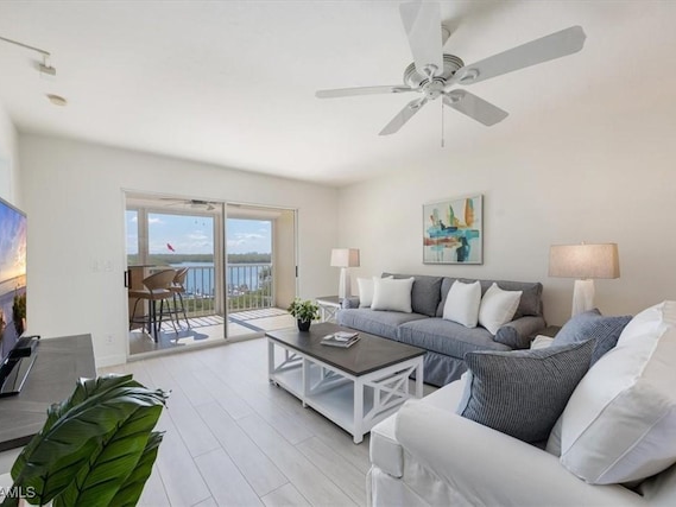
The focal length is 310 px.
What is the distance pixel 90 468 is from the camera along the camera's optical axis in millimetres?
587

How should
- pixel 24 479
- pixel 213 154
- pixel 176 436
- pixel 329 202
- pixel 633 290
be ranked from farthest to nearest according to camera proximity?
1. pixel 329 202
2. pixel 213 154
3. pixel 633 290
4. pixel 176 436
5. pixel 24 479

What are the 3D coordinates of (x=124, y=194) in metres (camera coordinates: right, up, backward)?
(-2.42, 0.67, -3.49)

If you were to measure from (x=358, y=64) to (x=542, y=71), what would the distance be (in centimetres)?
120

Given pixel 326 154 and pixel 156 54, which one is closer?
pixel 156 54

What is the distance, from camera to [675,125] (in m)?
2.39

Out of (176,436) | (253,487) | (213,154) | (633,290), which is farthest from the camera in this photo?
(213,154)

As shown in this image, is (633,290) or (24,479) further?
(633,290)

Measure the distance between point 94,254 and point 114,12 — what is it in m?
2.66

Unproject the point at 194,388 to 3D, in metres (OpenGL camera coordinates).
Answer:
(-1.30, -1.23, -2.80)

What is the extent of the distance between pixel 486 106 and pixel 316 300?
371 centimetres

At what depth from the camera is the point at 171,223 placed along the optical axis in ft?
14.8

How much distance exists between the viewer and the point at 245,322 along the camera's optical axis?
549 cm

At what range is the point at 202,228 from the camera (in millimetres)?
4675

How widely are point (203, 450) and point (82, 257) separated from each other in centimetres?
257

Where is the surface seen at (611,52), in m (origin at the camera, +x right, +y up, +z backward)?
(1.60, 1.18, -1.85)

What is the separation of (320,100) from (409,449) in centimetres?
230

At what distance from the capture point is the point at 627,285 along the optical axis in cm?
261

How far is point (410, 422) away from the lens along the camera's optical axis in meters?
1.12

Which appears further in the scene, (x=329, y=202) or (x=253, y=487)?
(x=329, y=202)

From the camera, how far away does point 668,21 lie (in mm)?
1620

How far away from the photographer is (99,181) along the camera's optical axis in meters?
3.34

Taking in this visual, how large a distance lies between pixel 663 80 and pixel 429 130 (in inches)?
62.6
